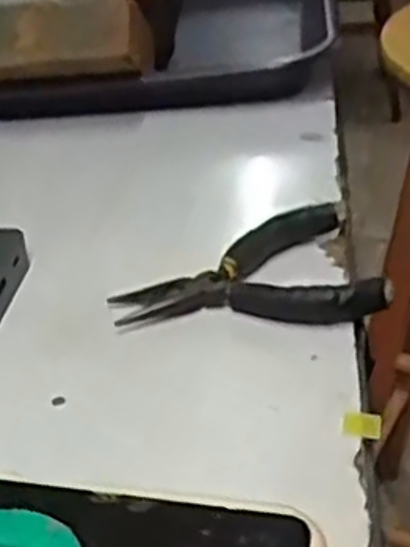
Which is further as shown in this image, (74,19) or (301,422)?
(74,19)

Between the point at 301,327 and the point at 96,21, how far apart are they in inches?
10.87

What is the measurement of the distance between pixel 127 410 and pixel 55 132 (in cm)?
29.5

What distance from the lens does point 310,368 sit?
415 millimetres

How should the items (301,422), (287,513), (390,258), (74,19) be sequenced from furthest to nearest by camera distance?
1. (390,258)
2. (74,19)
3. (301,422)
4. (287,513)

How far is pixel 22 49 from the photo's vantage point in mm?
602

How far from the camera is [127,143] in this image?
25.07 inches

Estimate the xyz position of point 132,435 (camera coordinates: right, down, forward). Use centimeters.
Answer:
(-3.1, 6.8, 38.5)

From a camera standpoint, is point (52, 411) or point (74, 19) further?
point (74, 19)

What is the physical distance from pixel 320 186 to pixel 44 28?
0.20 m

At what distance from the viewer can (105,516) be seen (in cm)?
32.7

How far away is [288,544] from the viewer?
316 mm

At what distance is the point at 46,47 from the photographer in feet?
1.96

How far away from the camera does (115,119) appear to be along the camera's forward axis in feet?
2.09

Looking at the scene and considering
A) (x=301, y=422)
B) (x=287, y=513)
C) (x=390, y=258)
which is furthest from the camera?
(x=390, y=258)

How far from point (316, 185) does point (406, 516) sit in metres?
0.81

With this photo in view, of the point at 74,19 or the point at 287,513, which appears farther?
the point at 74,19

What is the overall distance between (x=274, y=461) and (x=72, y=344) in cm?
11.8

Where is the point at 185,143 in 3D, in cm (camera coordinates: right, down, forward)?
(-1.4, -8.7, 63.4)

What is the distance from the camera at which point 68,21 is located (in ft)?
1.99

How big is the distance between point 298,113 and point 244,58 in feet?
0.59

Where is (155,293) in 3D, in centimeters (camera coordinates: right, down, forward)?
(-2.4, 1.0, 45.4)

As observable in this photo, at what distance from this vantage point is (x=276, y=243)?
1.600 feet
